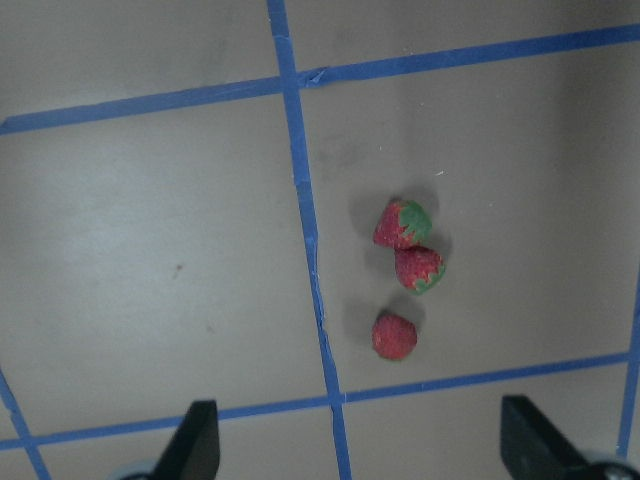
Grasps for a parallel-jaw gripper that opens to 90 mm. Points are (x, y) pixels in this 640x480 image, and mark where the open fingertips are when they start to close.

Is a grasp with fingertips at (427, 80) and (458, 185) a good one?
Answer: No

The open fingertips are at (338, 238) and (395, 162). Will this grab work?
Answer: No

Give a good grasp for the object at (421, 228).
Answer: [[384, 186], [407, 251]]

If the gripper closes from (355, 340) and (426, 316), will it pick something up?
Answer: Yes

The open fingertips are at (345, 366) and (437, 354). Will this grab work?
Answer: No

